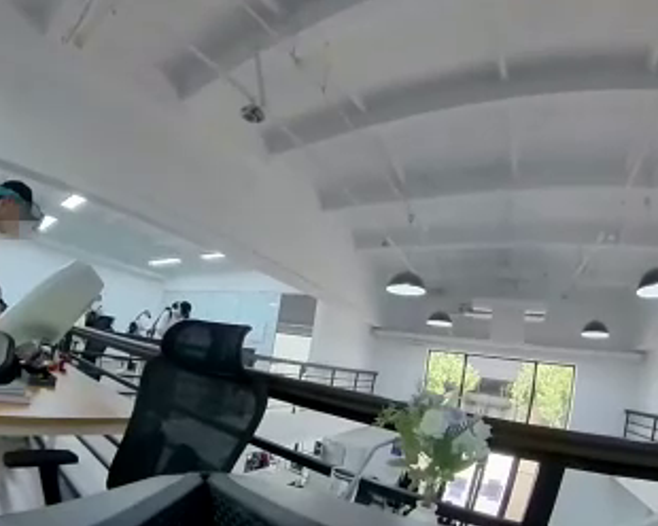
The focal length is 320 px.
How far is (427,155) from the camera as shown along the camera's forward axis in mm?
4177

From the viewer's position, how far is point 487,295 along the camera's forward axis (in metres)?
5.960

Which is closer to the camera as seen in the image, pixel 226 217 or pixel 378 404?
pixel 378 404

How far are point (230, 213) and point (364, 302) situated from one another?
3697 millimetres

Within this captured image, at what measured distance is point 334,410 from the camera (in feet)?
2.771

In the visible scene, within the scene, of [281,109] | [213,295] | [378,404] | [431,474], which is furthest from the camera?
[213,295]

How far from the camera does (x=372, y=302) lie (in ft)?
22.515

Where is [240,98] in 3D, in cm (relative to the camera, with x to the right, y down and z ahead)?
(-81.1, -175.5, 321.8)

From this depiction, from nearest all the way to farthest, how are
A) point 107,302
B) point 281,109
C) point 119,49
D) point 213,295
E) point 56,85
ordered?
1. point 56,85
2. point 119,49
3. point 281,109
4. point 107,302
5. point 213,295

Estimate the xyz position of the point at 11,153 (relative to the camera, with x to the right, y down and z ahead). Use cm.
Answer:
(-240.9, -104.9, 173.7)

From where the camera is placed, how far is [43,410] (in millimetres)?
666

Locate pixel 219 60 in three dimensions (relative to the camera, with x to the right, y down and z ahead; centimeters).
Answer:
(-84.8, -189.1, 267.2)

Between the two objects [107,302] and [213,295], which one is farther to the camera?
[213,295]

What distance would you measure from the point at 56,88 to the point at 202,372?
118.37 inches

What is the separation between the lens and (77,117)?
88.17 inches

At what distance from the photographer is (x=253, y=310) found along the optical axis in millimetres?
5297

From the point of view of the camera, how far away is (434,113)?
3.442 meters

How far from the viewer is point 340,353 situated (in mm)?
5946

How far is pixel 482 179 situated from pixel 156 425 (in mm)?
4495

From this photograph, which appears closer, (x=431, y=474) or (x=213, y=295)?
(x=431, y=474)

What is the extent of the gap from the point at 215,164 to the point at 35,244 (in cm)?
353.0

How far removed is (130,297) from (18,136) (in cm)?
327.1

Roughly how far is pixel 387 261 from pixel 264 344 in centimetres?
284.2
